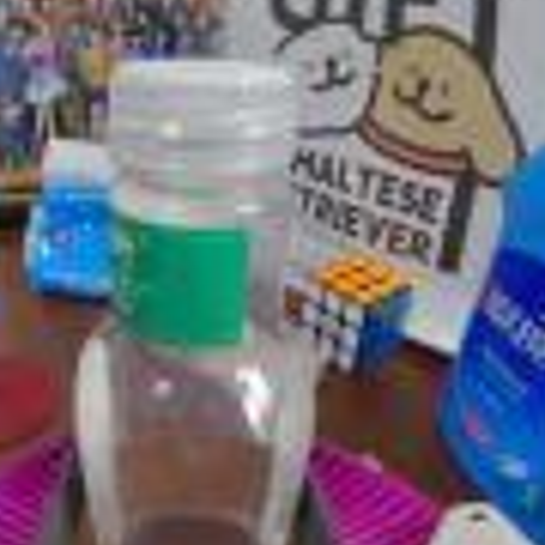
Could you check which is nearer to the camera, the spot at pixel x=487, y=221 or the spot at pixel x=9, y=541?
The spot at pixel x=9, y=541
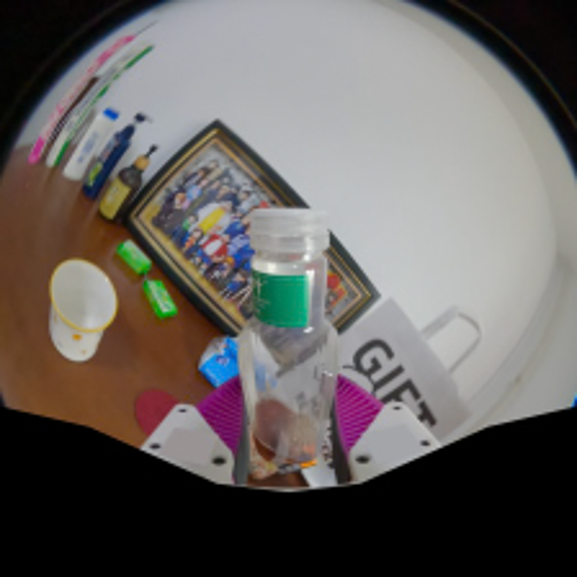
Could you check which is nearer to the camera, the spot at pixel x=168, y=114 or the spot at pixel x=444, y=150?
The spot at pixel x=168, y=114
